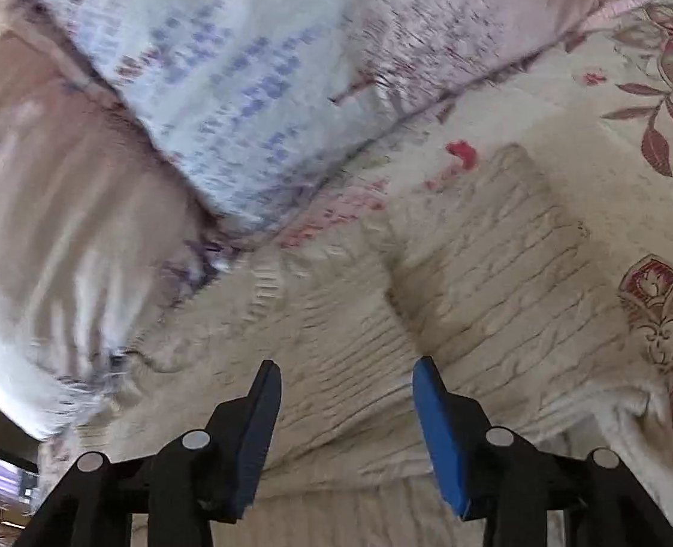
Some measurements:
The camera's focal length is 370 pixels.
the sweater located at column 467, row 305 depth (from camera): 16.2cm
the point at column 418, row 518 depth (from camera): 12.7cm
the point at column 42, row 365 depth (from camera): 30.7cm
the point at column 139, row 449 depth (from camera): 27.2cm
